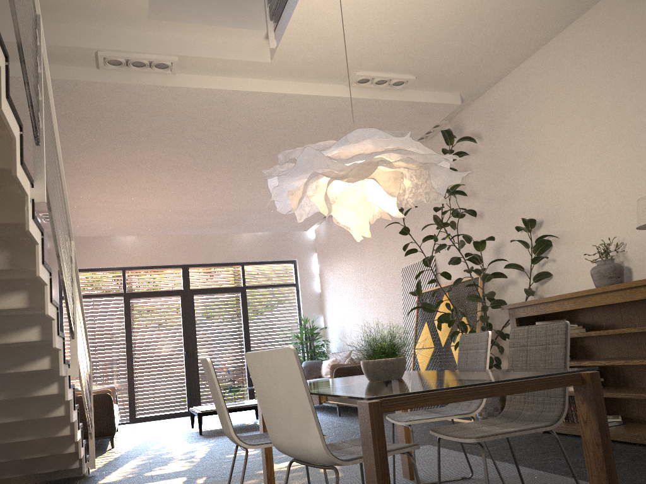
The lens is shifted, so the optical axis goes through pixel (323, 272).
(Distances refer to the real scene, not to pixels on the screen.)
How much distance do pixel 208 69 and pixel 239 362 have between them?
23.1 ft

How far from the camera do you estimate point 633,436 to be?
404 cm

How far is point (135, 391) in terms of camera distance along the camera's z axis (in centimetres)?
1038

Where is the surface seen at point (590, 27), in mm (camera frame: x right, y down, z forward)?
(2278, -2089, 4751)

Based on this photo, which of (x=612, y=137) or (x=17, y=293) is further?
(x=612, y=137)

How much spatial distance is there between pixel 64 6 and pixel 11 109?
254 cm

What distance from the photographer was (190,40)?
4868mm

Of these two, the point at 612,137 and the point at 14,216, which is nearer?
the point at 14,216

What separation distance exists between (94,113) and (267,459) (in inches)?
153

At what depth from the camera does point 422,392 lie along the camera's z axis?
1.95 metres

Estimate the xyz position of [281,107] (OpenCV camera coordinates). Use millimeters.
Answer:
(-430, -1695, 5723)

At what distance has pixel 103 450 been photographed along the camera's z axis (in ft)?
22.2

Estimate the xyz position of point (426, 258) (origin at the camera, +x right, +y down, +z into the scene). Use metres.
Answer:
(1.15, -0.16, 6.21)

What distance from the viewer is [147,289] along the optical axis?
10757mm

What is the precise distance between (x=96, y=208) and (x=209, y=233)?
263 cm

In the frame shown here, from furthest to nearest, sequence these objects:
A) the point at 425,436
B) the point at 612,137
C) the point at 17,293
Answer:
the point at 425,436 → the point at 612,137 → the point at 17,293

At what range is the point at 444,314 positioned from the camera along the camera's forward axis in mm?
6281

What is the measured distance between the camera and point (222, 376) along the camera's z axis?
10928 mm

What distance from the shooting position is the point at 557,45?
16.8 ft

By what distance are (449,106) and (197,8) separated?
283 cm

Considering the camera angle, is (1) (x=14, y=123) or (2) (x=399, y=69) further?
(2) (x=399, y=69)

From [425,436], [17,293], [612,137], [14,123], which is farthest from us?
[425,436]

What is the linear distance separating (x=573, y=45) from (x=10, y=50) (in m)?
4.76
